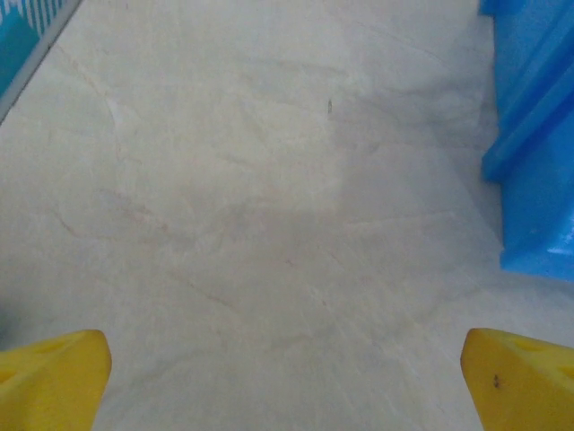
**Question:** Operator question: how far should I jog the arm left/right and up/down to center on the blue bin at (x=529, y=159)? I need it in centimeters. A rough figure will do. Format: JSON Use signs: + is left and down.
**Answer:** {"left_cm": -11, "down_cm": -3}

**Question:** how far do the fingers have to go forward to get to the blue bin at (x=529, y=159)
I need it in centimeters. A rough figure will do. Format: JSON
**Answer:** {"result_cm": 9}

